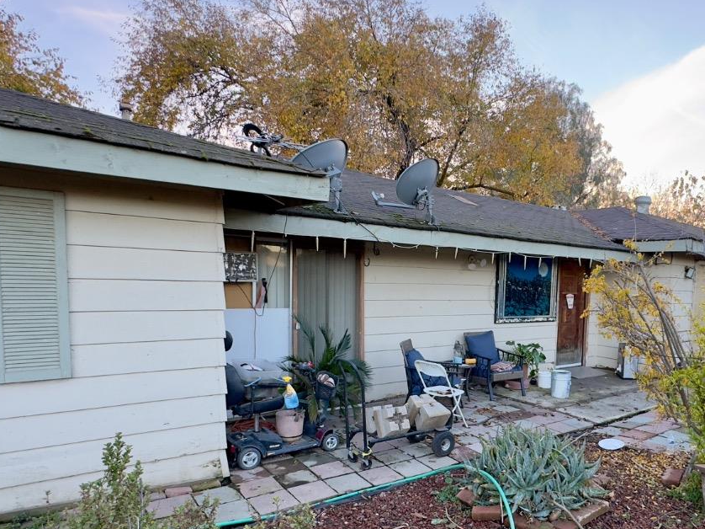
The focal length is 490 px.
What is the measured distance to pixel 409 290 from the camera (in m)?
6.52

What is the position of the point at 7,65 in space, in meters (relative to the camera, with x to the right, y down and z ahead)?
(-9.21, -5.39, 17.22)

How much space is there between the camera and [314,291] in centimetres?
606

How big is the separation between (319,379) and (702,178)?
1048 cm

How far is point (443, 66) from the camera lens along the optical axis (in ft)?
56.1

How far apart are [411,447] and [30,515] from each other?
9.05 feet

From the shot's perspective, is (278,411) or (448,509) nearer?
(448,509)

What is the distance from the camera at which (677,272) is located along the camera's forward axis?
26.4 feet

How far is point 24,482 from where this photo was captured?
3629 mm

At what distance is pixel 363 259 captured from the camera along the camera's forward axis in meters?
6.18

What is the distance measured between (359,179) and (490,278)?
2.70m

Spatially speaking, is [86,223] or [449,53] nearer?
[86,223]

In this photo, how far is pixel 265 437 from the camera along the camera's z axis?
14.4 feet

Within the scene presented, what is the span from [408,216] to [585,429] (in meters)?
3.25

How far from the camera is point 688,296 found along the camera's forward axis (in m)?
8.23

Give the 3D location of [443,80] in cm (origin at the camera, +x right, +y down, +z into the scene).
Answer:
(325, -603, 1684)

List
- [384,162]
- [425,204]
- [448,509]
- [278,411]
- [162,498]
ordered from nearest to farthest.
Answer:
[448,509], [162,498], [278,411], [425,204], [384,162]

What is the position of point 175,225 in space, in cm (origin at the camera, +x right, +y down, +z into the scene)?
(-121, -25, 406)

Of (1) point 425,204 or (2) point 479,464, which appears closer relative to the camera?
(2) point 479,464

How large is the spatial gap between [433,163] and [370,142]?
34.7ft

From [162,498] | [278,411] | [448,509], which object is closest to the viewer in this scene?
[448,509]

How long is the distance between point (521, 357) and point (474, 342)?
72 cm

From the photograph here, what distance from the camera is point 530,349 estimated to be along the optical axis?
7036 mm
